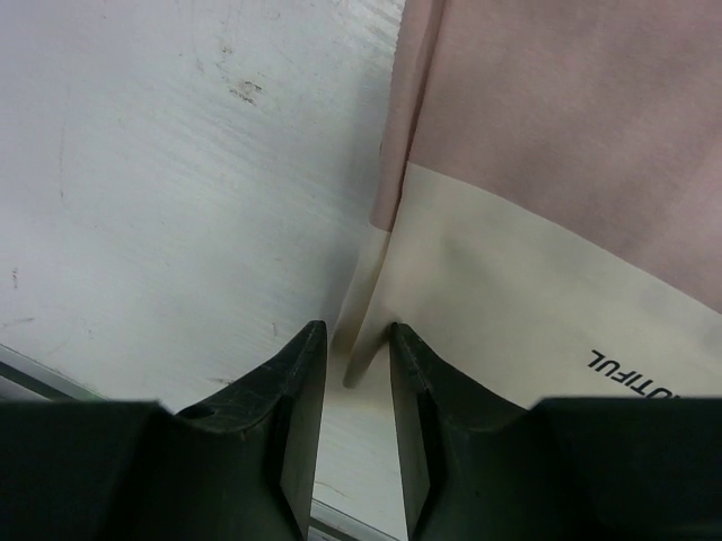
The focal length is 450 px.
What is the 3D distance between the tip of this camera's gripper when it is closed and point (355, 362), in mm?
14

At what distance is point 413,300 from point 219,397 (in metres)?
0.074

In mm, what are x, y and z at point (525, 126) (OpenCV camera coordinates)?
(44, -39, 114)

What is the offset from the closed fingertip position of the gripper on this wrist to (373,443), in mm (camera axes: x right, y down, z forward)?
(9, 47, 27)

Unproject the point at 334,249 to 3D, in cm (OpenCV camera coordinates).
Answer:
(-0.8, -0.9, 14.6)

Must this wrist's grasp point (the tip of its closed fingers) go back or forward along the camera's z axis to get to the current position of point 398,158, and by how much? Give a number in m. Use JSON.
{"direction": "back", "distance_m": 0.025}

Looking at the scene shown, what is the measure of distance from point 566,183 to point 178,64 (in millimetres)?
116

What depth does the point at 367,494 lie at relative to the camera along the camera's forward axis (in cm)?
18.7

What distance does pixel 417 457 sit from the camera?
76mm

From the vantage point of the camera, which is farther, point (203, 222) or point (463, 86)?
point (203, 222)

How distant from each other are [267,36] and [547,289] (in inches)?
4.32

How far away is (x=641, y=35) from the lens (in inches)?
4.04

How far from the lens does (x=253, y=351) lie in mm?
165

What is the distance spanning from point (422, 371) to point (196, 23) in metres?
0.114

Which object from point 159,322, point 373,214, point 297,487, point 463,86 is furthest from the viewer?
point 159,322

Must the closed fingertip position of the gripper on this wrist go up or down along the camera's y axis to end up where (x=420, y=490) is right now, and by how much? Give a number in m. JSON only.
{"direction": "down", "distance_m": 0.017}

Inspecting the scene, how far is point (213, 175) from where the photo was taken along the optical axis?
0.141 meters

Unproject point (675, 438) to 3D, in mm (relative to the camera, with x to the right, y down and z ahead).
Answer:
(23, 12, 32)

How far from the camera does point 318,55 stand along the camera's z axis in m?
0.123

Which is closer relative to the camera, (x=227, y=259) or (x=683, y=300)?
(x=683, y=300)

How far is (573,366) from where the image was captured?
0.467 ft

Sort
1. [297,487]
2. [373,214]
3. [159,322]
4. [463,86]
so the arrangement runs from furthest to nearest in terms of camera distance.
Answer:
[159,322] > [373,214] > [463,86] > [297,487]

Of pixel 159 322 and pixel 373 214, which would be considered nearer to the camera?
pixel 373 214

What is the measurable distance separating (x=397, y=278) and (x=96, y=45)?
11.5 centimetres

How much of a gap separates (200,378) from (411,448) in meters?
0.114

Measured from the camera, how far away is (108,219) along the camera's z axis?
0.496 feet

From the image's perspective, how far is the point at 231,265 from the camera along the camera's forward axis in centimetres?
15.2
